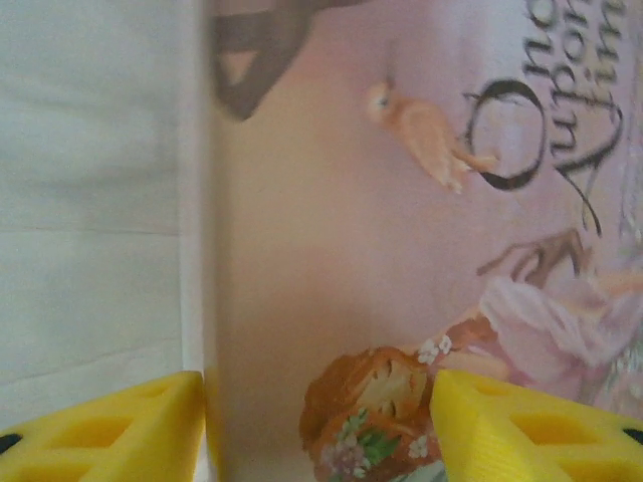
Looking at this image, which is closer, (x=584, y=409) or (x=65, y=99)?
(x=584, y=409)

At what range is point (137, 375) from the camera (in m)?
0.14

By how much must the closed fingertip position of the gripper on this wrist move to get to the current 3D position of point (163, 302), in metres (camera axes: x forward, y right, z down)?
(0.052, -0.057, -0.013)

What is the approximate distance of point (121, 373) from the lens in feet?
0.46

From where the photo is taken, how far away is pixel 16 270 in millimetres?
124

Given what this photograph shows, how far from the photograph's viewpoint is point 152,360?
14.5 centimetres

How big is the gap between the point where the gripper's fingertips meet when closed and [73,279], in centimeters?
9.4

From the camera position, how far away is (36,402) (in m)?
0.13

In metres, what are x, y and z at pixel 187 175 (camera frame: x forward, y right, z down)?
(0.143, -0.047, -0.024)

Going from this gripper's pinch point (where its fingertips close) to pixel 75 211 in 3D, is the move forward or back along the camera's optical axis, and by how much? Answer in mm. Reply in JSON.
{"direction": "forward", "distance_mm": 37}

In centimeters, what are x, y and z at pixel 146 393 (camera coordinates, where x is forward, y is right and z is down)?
(7.9, -3.4, 3.1)

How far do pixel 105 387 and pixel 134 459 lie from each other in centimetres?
9.4

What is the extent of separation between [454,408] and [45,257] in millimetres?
129

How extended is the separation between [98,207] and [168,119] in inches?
1.51

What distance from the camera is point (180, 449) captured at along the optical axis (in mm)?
79

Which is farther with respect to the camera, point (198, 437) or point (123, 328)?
point (123, 328)

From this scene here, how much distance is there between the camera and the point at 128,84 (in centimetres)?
13.2

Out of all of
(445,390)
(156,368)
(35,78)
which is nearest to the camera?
(445,390)

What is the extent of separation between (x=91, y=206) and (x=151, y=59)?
5.4 centimetres

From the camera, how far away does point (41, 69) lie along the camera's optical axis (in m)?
0.12

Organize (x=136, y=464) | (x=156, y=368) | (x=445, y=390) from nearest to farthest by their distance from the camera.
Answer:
(x=136, y=464) → (x=445, y=390) → (x=156, y=368)

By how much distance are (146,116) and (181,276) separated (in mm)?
58

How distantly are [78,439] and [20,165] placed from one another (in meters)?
0.09

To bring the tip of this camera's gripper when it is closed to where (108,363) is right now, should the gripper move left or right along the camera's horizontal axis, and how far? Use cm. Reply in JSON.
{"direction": "left", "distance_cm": 7.5}

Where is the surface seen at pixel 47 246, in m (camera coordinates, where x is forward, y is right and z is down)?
(0.127, -0.087, 0.001)

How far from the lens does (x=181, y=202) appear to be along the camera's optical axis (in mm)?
143
